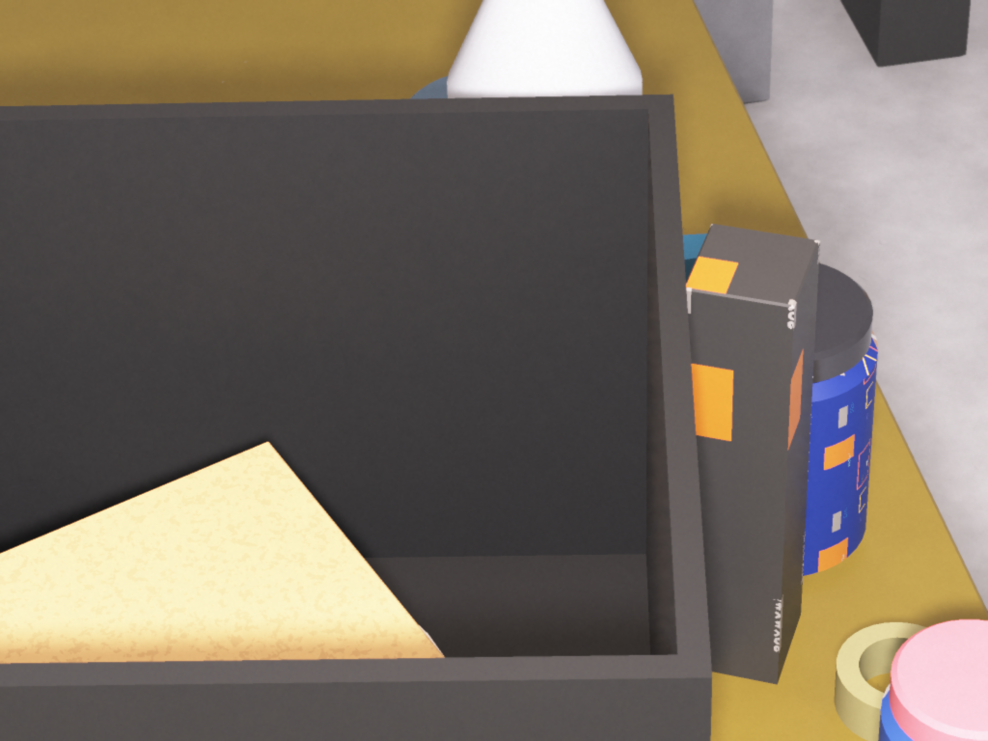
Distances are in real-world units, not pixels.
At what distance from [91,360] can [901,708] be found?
0.347 meters

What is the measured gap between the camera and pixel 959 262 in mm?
2411

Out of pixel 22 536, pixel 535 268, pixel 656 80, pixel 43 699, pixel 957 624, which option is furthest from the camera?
pixel 656 80

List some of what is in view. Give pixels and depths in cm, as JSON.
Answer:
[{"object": "box", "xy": [753, 437], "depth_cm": 104.3}]

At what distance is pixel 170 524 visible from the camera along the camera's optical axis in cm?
104.6

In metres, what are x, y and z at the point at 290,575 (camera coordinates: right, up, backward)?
(-0.073, -0.073, -1.029)

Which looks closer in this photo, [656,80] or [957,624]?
[957,624]

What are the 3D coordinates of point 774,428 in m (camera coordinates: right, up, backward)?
(0.101, -0.021, -1.037)

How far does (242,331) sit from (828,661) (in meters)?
0.263

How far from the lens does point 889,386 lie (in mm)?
2286

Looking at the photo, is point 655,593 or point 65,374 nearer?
point 655,593

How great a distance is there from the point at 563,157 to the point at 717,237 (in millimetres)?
65

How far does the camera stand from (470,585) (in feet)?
3.813

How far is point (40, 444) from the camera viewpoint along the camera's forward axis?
1.141 metres

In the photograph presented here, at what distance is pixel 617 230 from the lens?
3.517 ft

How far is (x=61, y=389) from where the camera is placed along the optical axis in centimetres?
112.3

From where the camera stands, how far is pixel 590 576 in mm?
1164

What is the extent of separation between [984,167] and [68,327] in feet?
5.064
